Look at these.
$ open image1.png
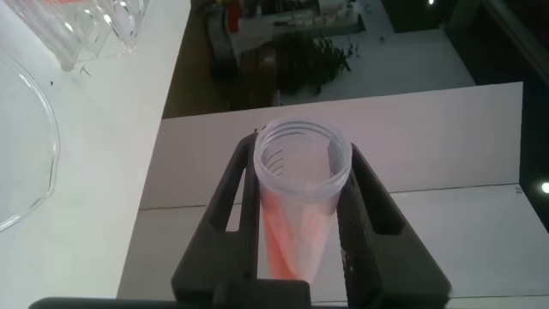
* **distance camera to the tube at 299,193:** 96 millimeters
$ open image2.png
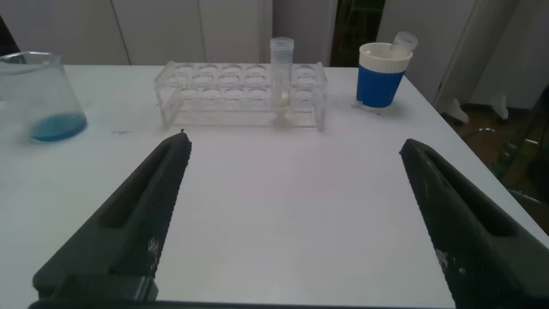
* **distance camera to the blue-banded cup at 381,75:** 413 millimeters
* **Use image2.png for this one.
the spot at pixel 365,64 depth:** 419 millimeters
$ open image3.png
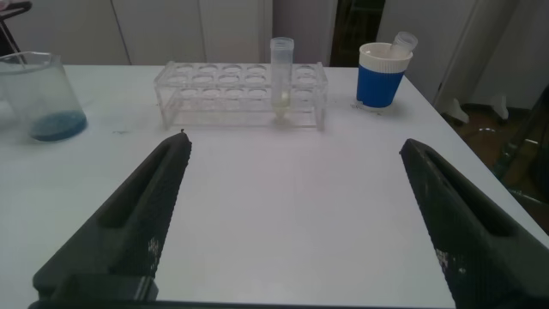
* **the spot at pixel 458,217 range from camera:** 84 millimeters
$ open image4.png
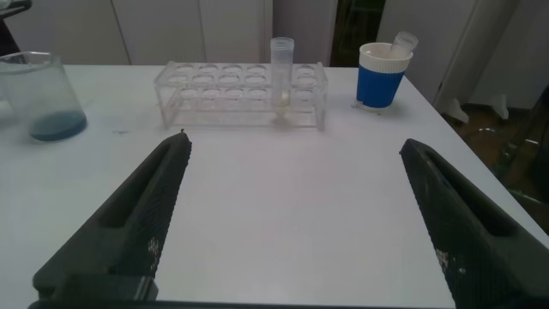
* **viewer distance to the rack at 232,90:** 393 millimeters
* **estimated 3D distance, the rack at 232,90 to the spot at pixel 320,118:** 133 millimeters
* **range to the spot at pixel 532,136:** 1564 millimeters
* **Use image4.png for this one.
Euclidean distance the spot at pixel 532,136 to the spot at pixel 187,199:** 2016 millimeters
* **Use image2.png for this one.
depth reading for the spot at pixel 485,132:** 1534 millimeters
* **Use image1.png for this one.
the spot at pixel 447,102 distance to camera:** 1105 millimeters
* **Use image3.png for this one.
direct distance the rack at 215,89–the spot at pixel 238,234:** 214 millimeters
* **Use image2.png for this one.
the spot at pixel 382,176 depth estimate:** 336 millimeters
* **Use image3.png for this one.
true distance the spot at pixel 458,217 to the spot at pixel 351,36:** 2943 millimeters
